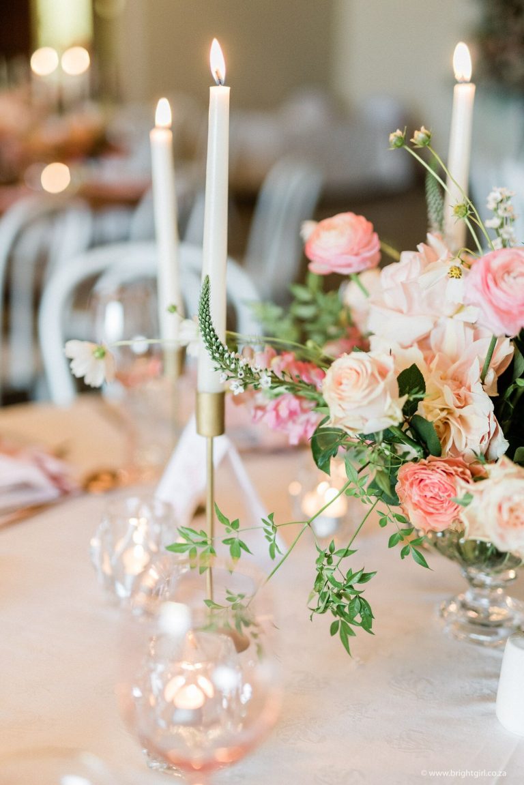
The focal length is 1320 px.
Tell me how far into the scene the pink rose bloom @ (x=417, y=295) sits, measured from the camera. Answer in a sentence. The camera is 93.1 cm from the pink rose bloom @ (x=417, y=295).
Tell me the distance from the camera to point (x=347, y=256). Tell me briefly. 102.0 cm from the camera.
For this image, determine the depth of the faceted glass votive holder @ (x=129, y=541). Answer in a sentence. It's roughly 111.5 cm from the lens.
